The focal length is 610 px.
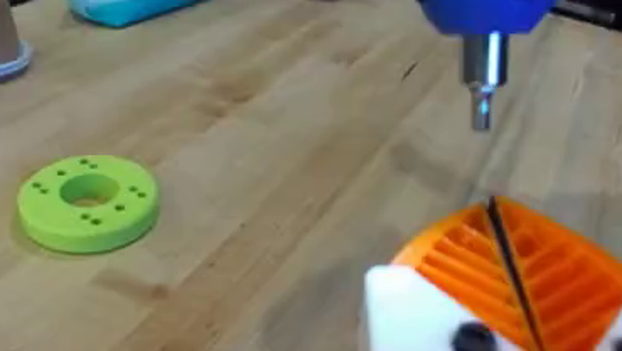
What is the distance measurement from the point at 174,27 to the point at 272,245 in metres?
0.375

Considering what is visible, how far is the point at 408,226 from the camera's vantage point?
0.454 m

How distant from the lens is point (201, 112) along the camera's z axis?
0.557 metres

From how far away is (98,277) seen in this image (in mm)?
381

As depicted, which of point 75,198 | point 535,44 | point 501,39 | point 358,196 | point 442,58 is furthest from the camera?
point 535,44

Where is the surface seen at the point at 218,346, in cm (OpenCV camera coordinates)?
(-5.2, 9.7, 34.8)

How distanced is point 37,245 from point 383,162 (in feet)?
0.892

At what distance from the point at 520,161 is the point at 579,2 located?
1.400 meters

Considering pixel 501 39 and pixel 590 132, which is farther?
pixel 590 132

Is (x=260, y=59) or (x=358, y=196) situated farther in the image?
(x=260, y=59)

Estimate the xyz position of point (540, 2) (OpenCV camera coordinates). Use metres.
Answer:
(0.052, -0.039, 0.138)

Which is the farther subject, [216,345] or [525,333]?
[216,345]

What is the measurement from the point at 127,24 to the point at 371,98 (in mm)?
288

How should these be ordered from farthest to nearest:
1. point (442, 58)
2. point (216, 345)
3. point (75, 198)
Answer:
point (442, 58) > point (75, 198) > point (216, 345)

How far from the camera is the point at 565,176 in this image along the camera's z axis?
0.535 metres

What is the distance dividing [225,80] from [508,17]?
0.496 m

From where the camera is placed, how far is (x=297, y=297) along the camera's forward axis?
0.384m

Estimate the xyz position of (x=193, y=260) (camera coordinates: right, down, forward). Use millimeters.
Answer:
(-77, 56, 402)

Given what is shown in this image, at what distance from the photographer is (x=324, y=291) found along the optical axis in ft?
1.282

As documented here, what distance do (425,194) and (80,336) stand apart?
275 mm

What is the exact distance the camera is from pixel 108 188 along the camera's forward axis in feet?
1.427

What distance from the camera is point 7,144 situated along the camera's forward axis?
0.487m

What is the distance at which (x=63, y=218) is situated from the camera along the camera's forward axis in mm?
393
